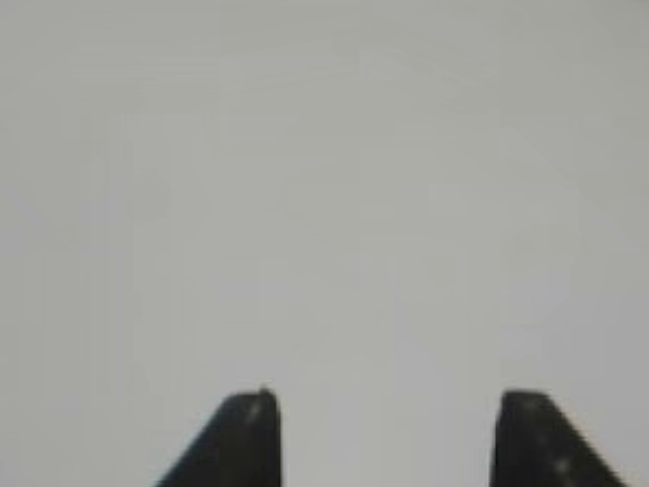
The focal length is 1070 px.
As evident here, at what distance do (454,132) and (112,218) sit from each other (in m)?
0.14

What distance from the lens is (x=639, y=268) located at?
1.252 ft

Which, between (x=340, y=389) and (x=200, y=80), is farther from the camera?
(x=200, y=80)

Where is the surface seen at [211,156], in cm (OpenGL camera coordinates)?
(-4.3, 3.3, -41.3)

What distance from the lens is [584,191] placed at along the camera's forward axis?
1.319 ft

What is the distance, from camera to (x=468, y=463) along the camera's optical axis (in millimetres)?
340

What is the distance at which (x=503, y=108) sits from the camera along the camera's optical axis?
1.400ft

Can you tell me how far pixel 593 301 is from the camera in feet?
1.23

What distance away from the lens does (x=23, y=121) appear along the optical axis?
0.42 metres

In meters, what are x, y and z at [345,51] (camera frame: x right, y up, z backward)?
(0.009, 0.080, -0.446)

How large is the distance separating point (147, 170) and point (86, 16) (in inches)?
3.59

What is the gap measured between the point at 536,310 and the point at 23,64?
230 millimetres

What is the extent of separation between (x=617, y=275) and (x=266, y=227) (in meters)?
0.13

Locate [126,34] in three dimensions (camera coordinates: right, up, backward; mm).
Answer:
(-83, 88, -453)

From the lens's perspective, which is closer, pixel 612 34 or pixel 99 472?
pixel 99 472

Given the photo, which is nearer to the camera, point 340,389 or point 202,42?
point 340,389

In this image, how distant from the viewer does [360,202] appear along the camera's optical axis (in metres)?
0.40

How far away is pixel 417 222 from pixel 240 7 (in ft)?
0.45

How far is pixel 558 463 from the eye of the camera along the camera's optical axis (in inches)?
3.89

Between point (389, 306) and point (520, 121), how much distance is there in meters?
0.10

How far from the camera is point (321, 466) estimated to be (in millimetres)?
340
